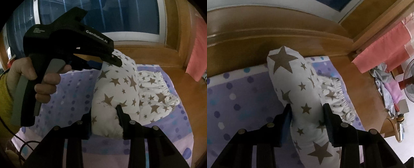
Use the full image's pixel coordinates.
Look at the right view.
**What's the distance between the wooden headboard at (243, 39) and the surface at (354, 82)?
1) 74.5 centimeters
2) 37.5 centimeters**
2)

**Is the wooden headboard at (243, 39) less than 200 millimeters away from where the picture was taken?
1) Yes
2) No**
1)

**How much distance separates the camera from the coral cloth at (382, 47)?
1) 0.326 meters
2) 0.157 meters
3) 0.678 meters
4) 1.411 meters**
1)

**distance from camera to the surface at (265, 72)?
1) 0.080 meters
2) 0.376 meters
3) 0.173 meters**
3)

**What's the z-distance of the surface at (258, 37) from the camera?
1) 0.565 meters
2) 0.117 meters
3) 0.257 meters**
2)

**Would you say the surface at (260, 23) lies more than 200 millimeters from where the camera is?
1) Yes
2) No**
2)

